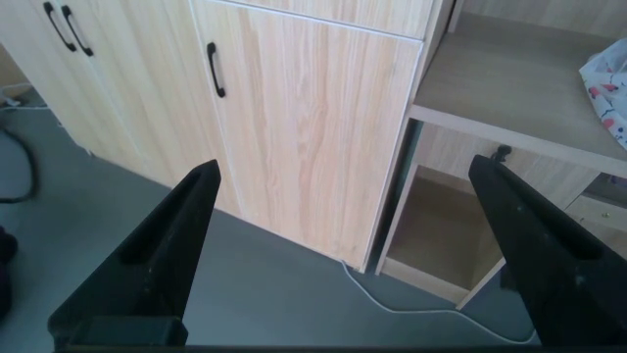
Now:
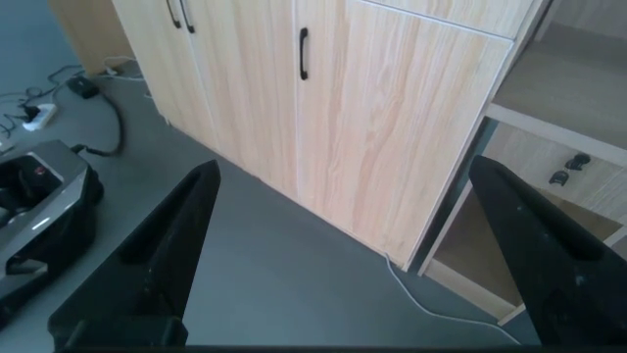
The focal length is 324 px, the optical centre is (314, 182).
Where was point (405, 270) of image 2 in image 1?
[362, 271]
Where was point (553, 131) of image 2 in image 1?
[474, 127]
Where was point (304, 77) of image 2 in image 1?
[221, 95]
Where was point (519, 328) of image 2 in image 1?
[476, 310]
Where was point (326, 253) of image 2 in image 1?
[281, 269]
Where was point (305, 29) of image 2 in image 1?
[212, 44]
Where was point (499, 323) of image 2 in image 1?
[457, 307]
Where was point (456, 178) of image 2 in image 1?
[394, 181]
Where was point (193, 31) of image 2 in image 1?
[91, 54]
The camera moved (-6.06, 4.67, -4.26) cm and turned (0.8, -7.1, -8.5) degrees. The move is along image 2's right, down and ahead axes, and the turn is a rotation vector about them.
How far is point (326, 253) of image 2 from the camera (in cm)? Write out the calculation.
Same point in image 1: (281, 269)
Lens distortion: small
Corrected for the turn = (281, 269) rotated by (-0.8, 7.1, 8.5) degrees = (308, 270)
Parallax in x = 308 - 326 = -18 px
Pixels from centre = 308 - 314 = -6 px
Depth = (focal length · move right - pixels from centre · move ahead) / parallax = (324 · (-6.06) - (-6) · (-4.26)) / (-18) = (-1963.44 - 25.56) / (-18) = -1989 / (-18) = 110.5 cm
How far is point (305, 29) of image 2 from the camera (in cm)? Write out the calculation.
Same point in image 1: (212, 44)
Lens distortion: small
Corrected for the turn = (212, 44) rotated by (-0.8, 7.1, 8.5) degrees = (275, 43)
Parallax in x = 275 - 305 = -30 px
Pixels from centre = 275 - 314 = -39 px
Depth = (focal length · move right - pixels from centre · move ahead) / parallax = (324 · (-6.06) - (-39) · (-4.26)) / (-30) = (-1963.44 - 166.14) / (-30) = -2129.58 / (-30) = 71.0 cm
